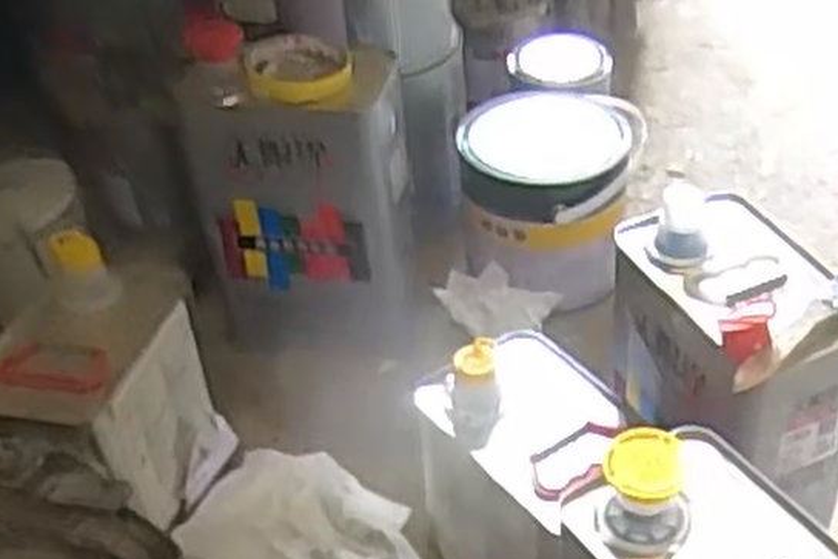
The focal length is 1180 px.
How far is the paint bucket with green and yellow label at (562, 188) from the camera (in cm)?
112.6
